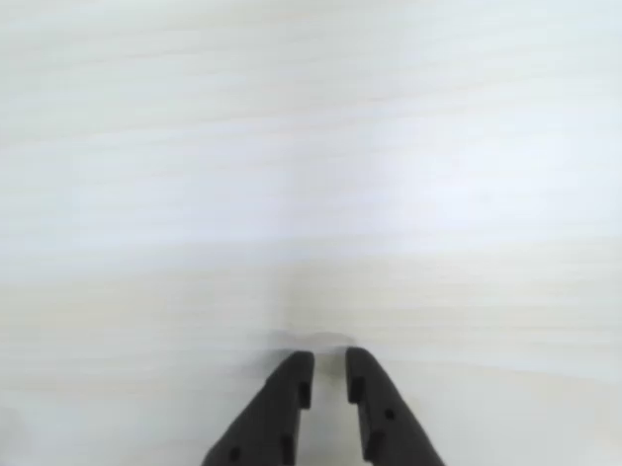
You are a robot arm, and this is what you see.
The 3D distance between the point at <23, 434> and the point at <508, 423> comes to 19.2 cm.
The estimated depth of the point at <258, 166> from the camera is 13.0 cm.
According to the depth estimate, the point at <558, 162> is 12.7 cm from the camera.
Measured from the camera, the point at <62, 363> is 12.8 cm away.
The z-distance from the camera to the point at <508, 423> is 12.4 cm.
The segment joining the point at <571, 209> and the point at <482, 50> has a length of 6.3 cm.
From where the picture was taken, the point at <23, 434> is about 12.9 cm away.
